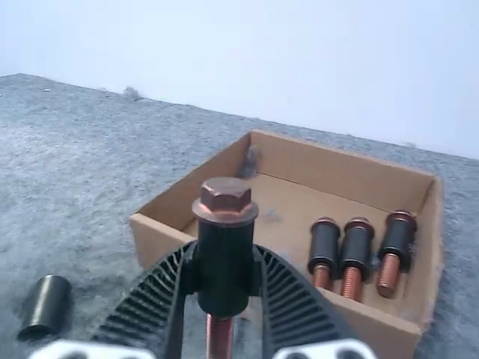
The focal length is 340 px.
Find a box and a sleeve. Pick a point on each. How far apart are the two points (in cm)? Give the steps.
Box: pixel (337, 176), depth ≈ 27.4 cm
Sleeve: pixel (45, 307), depth ≈ 17.4 cm
Gap in the image plane ≈ 19.0 cm
Depth gap = 27.4 − 17.4 = 10.0 cm
Distance = √(gap in the image plane² + depth gap²) = √(19.0² + 10.0²) = 21.5 cm
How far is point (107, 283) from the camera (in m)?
0.199
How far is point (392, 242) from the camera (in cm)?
21.1
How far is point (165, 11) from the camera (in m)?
0.423
